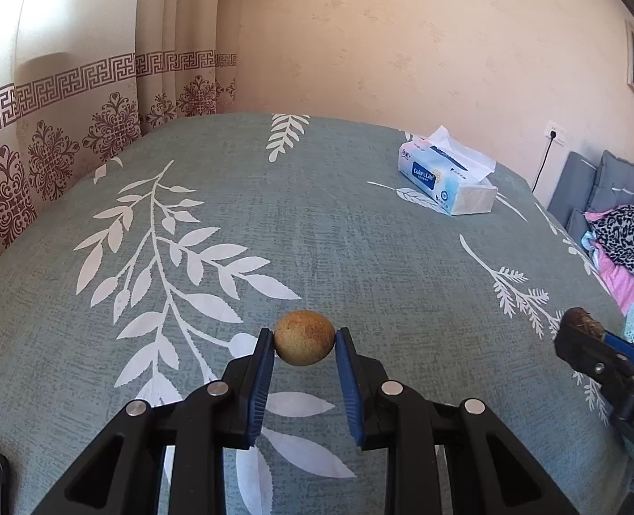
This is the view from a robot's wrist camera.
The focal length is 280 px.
> What's the camera's distance to the spot at <180, 392>? No need to be exact.
126 mm
> Nearer to camera: the spot at <225, 247>, or the spot at <321, 399>?
The spot at <321, 399>
> Of the spot at <342, 470> and the spot at <163, 345>, which is a longer way from the camera?
The spot at <163, 345>
